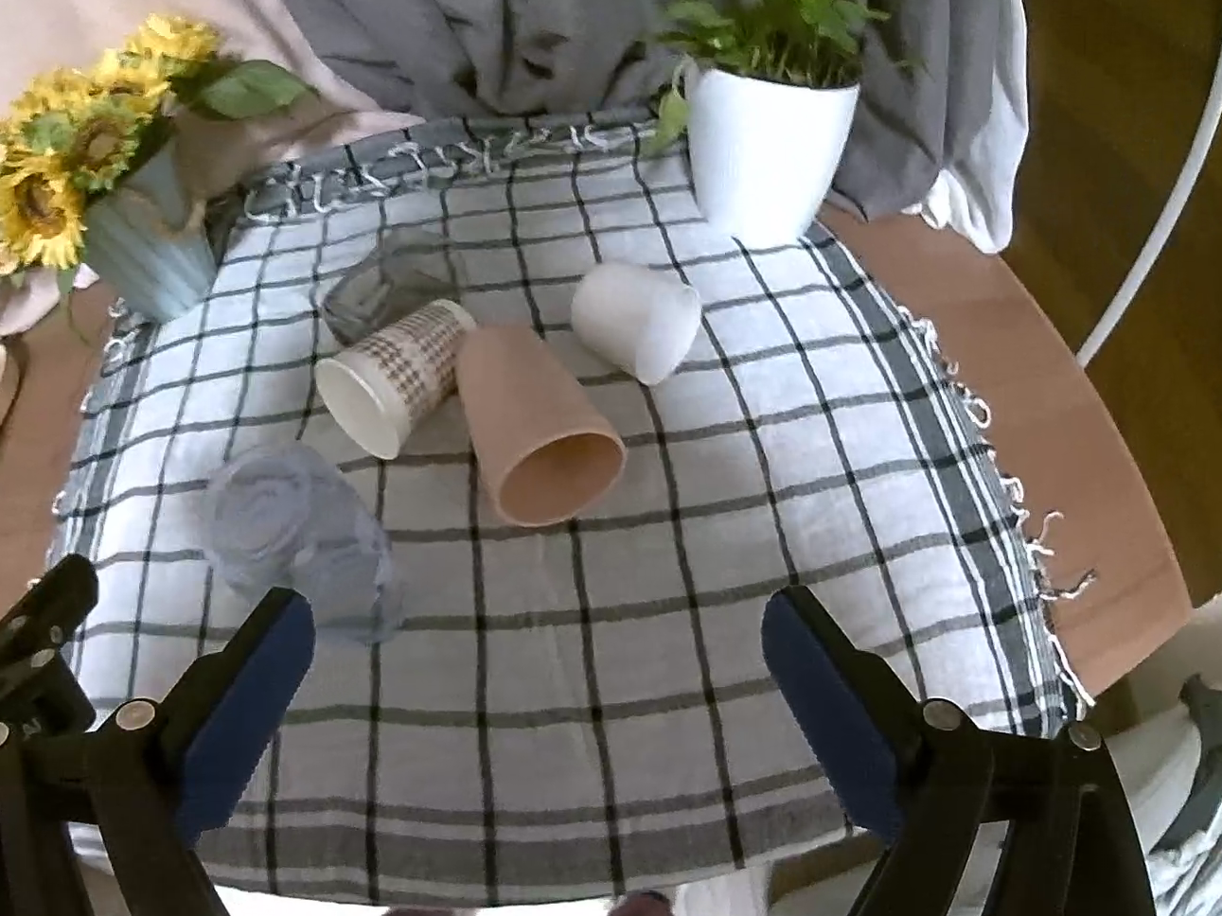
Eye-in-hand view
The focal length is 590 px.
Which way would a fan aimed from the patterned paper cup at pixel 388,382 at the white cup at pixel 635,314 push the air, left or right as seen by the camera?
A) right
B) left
A)
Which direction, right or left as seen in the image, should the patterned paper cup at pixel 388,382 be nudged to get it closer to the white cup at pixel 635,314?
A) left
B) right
B)
